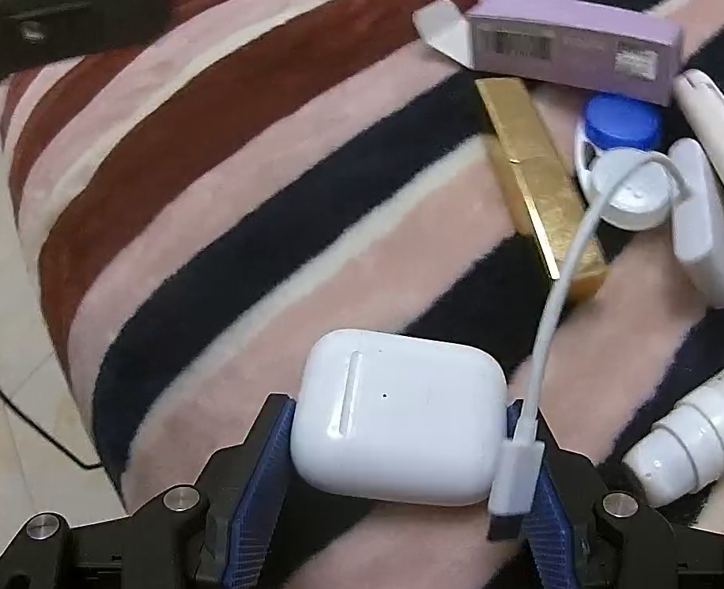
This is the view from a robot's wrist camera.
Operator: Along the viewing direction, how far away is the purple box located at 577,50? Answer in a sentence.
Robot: From where the picture was taken, the purple box located at 577,50 is about 15.5 cm away.
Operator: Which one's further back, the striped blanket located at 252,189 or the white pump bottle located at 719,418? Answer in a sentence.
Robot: Seen from the camera, of the striped blanket located at 252,189 and the white pump bottle located at 719,418 the further one is the striped blanket.
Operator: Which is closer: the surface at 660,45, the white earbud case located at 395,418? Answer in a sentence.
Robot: Weighing the surface at 660,45 against the white earbud case located at 395,418 for camera distance, the nearer is the white earbud case located at 395,418.
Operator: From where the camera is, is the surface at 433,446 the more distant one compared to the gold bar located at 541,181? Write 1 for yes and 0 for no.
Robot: 0
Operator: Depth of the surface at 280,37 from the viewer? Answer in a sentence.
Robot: The surface at 280,37 lies at roughly 23.4 cm from the camera.
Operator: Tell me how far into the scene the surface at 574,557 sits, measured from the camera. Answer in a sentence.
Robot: The estimated depth of the surface at 574,557 from the camera is 6.5 cm.
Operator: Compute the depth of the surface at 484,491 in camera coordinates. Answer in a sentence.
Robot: The distance from the camera to the surface at 484,491 comes out to 10.3 cm.
